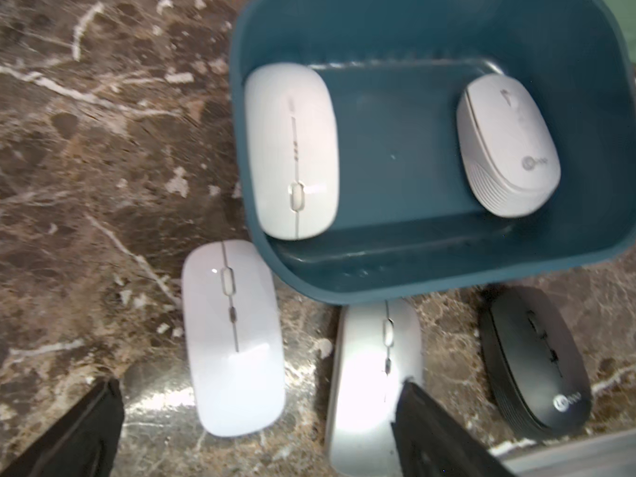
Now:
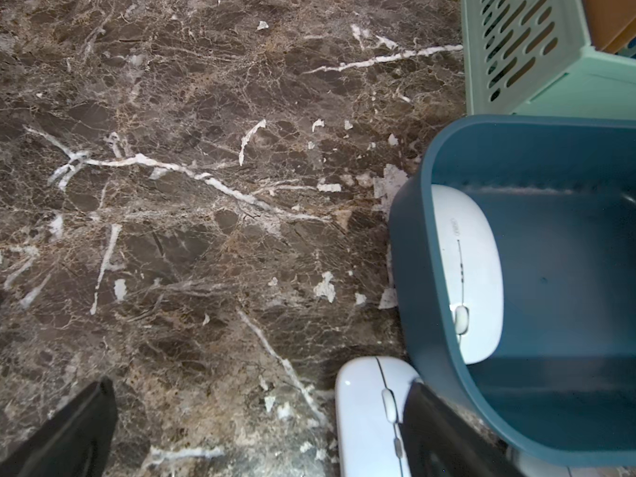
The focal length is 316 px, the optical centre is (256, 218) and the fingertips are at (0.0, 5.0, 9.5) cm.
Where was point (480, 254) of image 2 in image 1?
[317, 130]
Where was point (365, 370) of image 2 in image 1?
[208, 254]
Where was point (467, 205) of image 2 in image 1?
[311, 81]
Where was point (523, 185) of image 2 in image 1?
[382, 57]
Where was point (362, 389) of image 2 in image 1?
[203, 271]
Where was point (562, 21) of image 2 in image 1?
out of view
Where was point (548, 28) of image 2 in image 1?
out of view
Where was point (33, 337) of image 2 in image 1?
out of view
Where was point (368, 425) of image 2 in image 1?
[206, 301]
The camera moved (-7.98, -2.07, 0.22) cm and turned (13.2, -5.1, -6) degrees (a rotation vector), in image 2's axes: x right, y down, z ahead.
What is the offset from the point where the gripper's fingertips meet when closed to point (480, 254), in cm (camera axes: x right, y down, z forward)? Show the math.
In image 1: (317, 130)
Lens distortion: small
Corrected for the turn = (317, 130) rotated by (-13.2, 5.1, 6) degrees = (349, 212)
Disparity in x = 349 − 480 = -131 px
Pixels from centre = 349 − 256 = 93 px
Depth = (focal length × move right − pixels from centre × move ahead) / disparity = (316 × (-7.98) − 93 × 0.22) / (-131) = (-2521.68 − 20.46) / (-131) = -2542.14 / (-131) = 19.4 cm
Right of the camera ≈ 13.8 cm
Down from the camera ≈ 2.0 cm
Offset = (right, down, depth) − fingertips = (13.8, 2.0, 19.4) − (0.0, 5.0, 9.5) = (13.8, -3.0, 9.9) cm
Would closing now pinch that exact spot? no
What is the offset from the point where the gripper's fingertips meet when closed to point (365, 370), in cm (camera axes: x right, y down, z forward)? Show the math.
In image 1: (208, 254)
Lens distortion: small
Corrected for the turn = (208, 254) rotated by (-13.2, 5.1, 6) degrees = (227, 326)
Disparity in x = 227 − 365 = -138 px
Pixels from centre = 227 − 256 = -29 px
Depth = (focal length × move right − pixels from centre × move ahead) / disparity = (316 × (-7.98) − (-29) × 0.22) / (-138) = (-2521.68 − (-6.38)) / (-138) = -2515.3 / (-138) = 18.2 cm
Right of the camera ≈ 6.3 cm
Down from the camera ≈ 8.2 cm
Offset = (right, down, depth) − fingertips = (6.3, 8.2, 18.2) − (0.0, 5.0, 9.5) = (6.3, 3.2, 8.7) cm
Would closing now pinch that exact spot? no
